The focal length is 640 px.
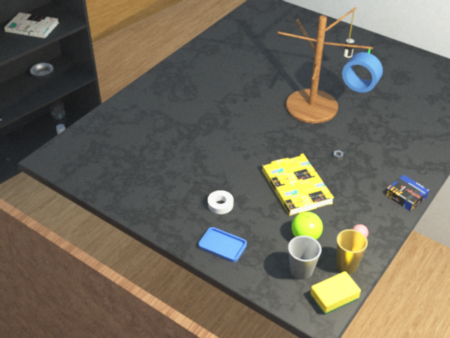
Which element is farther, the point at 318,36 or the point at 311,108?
the point at 311,108

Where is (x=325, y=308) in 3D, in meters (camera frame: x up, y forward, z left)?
(-0.310, 1.426, -0.222)

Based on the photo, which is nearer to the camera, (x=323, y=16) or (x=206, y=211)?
(x=206, y=211)

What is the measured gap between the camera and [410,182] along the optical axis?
1.710m

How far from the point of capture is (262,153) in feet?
6.000

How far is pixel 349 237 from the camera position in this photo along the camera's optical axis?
151.3 cm

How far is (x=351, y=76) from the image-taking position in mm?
1809

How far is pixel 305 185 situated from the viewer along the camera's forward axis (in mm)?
1707

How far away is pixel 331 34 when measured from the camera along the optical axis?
2.290 m

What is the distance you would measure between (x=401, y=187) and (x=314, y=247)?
349 mm

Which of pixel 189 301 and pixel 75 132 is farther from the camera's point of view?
pixel 189 301

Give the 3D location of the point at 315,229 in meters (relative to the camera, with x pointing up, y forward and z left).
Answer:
(-0.145, 1.549, -0.218)

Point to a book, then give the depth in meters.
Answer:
(297, 184), 1.708 meters

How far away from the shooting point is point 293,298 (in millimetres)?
1470

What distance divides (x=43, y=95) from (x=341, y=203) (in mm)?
1726

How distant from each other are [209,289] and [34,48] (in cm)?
123.4

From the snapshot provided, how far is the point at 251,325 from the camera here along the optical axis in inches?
94.44

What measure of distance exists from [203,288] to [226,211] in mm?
937
